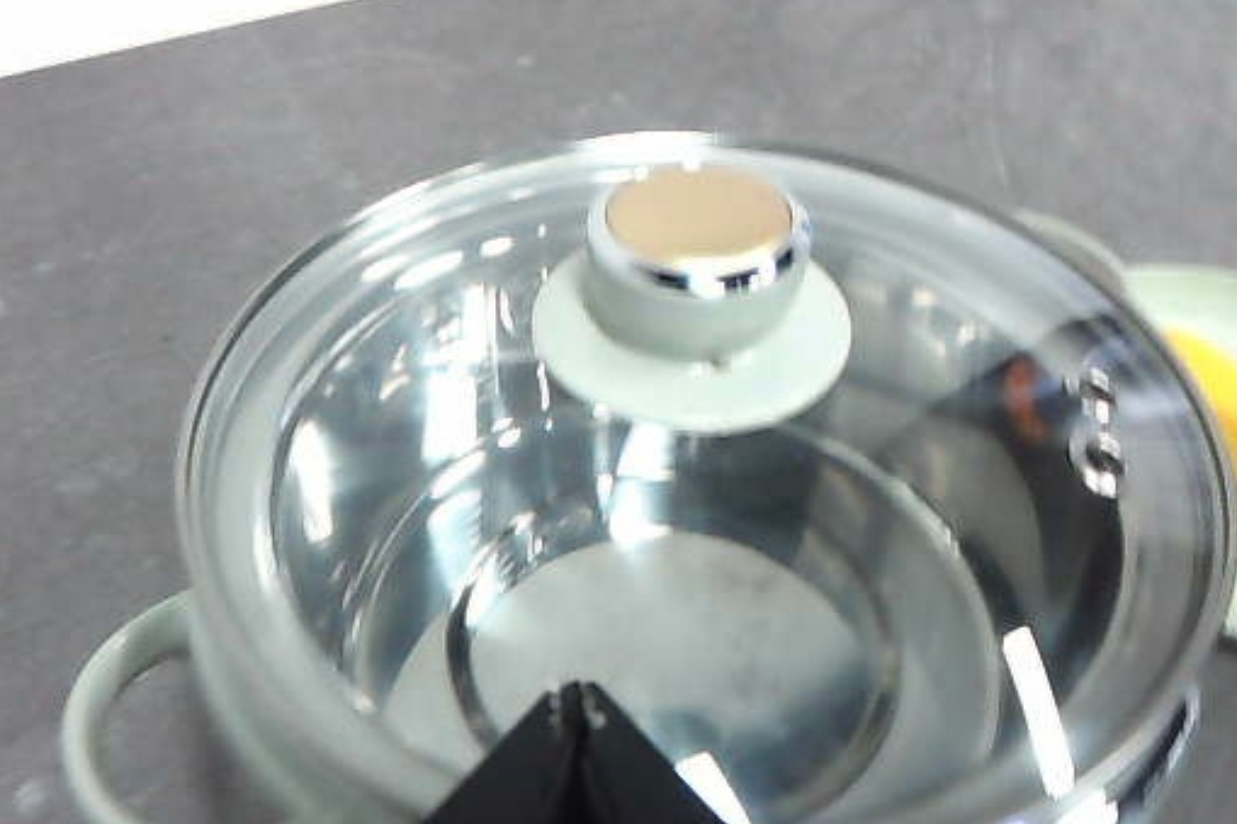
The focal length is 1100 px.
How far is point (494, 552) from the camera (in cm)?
35.5
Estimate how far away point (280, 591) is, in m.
0.245
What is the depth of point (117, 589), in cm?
40.8
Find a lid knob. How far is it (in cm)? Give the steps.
Position in the image: (698, 251)
Edges: (591, 262), (805, 262)
Apparent size = 805 - 591 = 214 px
Real size ~ 4.3 cm
Distance = focal length * real size / apparent size = 1100 * 4.3 / 214 = 22.1 cm
